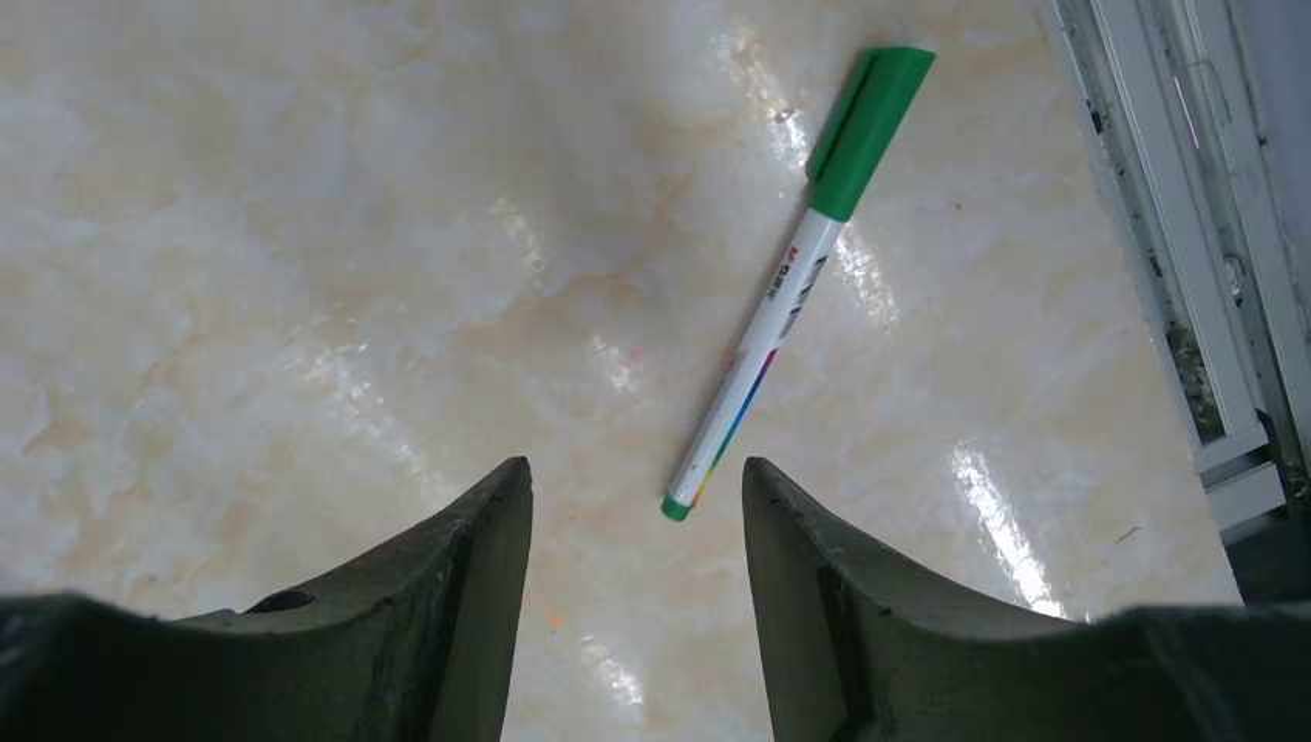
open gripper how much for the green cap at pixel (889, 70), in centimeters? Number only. 1.6
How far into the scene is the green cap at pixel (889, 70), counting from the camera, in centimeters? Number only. 15.3
